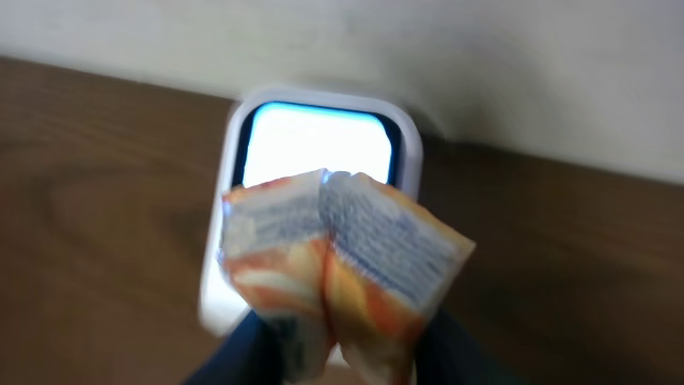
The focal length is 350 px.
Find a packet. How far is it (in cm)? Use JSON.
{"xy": [343, 260], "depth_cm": 7.1}
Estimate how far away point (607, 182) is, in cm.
23.2
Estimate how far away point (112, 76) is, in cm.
27.0
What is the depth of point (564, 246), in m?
0.217
